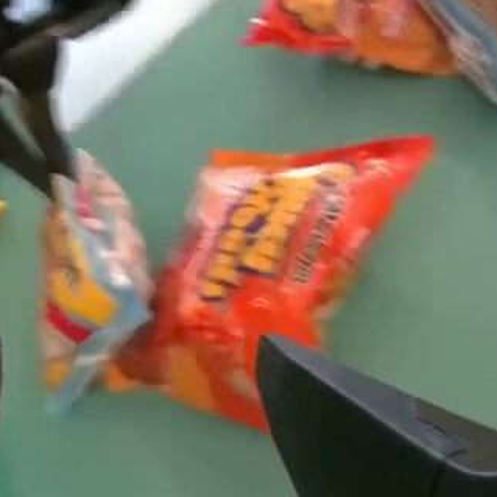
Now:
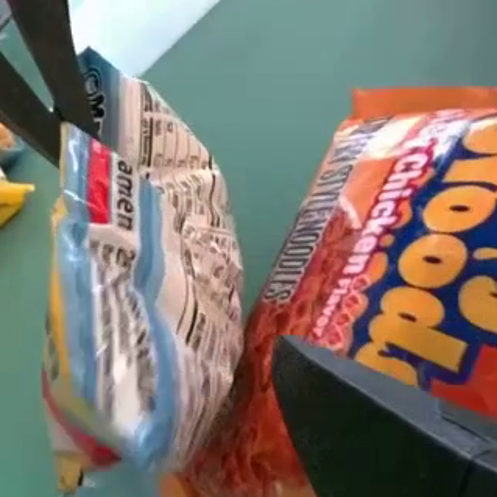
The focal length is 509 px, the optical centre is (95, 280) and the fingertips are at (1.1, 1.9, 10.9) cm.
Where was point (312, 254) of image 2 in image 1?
[186, 240]
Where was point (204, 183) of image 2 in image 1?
[122, 204]
